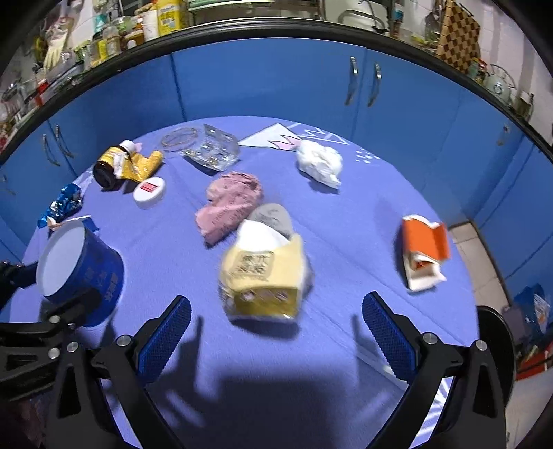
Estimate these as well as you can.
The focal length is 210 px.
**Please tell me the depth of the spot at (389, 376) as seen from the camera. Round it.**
Around 0.10 metres.

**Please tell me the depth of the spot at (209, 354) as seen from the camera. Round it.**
Around 0.12 metres.

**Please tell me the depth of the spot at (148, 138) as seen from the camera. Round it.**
Around 0.29 metres.

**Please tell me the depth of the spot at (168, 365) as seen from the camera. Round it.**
Around 0.11 metres.

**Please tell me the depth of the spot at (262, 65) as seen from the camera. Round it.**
Around 0.30 metres.

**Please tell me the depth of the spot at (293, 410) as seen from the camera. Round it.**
Around 0.10 metres.

